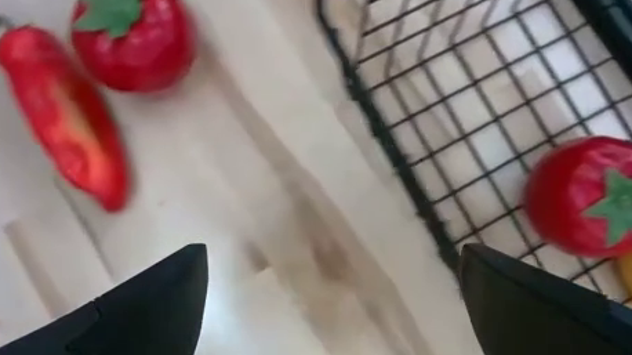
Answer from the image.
Q: Would 'it's to the right of the tomato @ x=592, y=195' be a correct hint for locating the pepper @ x=65, y=113 in this photo?
A: No
Q: Moving the center of a region of interest from the tomato @ x=592, y=195 over to the pepper @ x=65, y=113, is the horizontal move to the right or left?
A: Left
